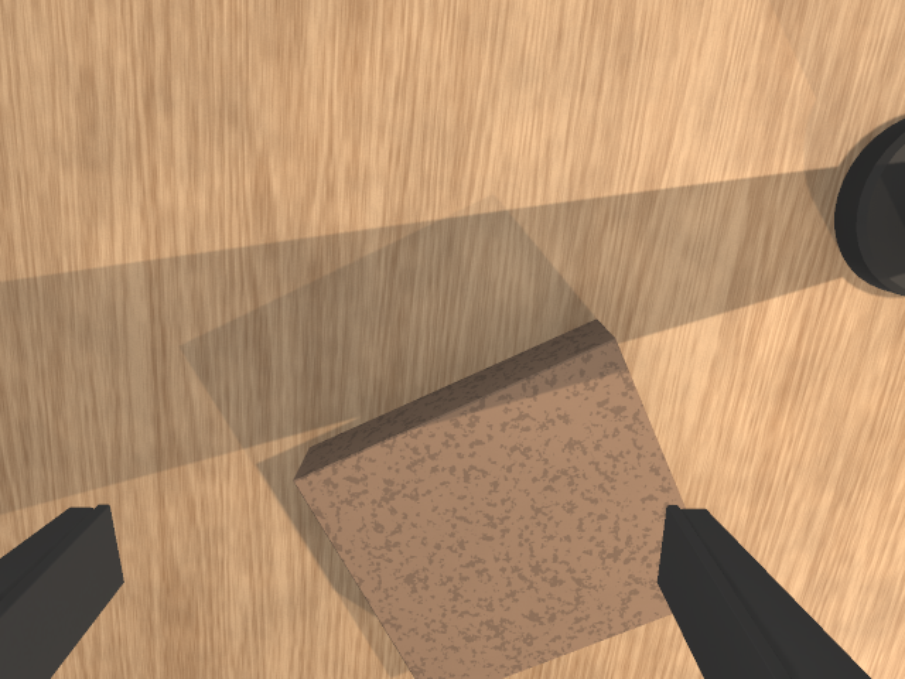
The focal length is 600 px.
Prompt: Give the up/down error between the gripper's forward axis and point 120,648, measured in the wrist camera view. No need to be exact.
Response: Down 23 cm

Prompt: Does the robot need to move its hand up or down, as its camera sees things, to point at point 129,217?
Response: Up

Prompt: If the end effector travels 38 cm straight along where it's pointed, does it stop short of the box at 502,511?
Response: No

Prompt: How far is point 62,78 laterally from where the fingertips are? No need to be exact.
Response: Left 17 cm

